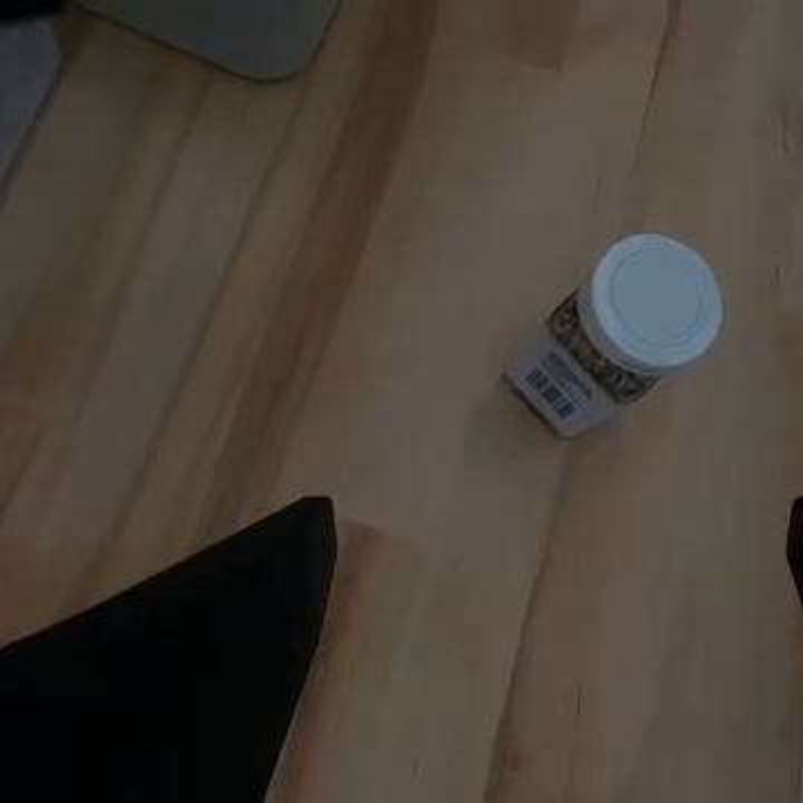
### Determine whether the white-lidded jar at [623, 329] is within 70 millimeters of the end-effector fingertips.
No.

